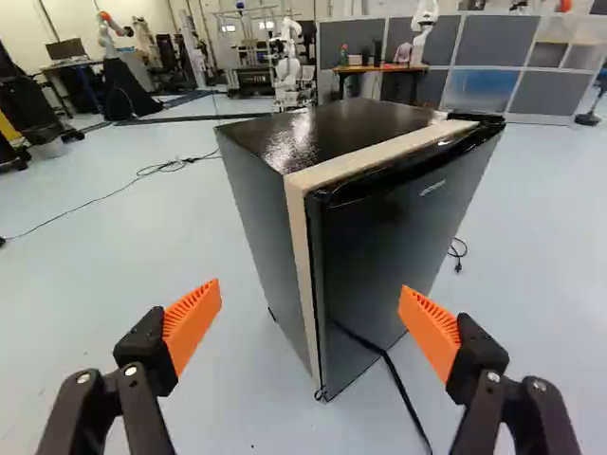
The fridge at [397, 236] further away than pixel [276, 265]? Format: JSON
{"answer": false}
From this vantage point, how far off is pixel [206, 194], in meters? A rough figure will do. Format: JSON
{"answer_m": 1.9}
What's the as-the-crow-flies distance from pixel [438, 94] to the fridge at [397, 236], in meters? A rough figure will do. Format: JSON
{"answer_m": 3.7}
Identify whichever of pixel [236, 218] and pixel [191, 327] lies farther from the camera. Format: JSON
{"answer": "pixel [236, 218]"}
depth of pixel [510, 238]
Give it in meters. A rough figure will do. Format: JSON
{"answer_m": 1.4}
